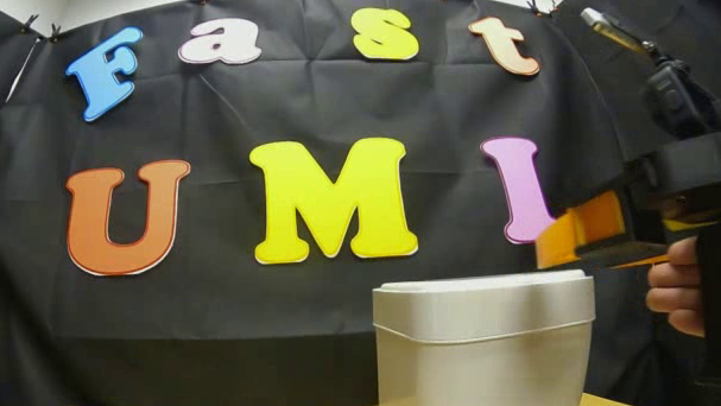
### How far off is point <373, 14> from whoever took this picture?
It's 100.0 cm away.

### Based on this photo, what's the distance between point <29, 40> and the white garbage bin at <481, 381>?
~138.4 cm

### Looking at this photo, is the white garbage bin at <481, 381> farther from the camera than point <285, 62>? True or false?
false

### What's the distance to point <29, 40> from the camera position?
Somewhere near 73.1 cm.

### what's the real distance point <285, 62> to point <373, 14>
35.7 cm

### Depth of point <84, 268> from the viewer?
I'd estimate 58.9 cm.

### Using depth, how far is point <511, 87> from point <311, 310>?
Approximately 86.3 cm.

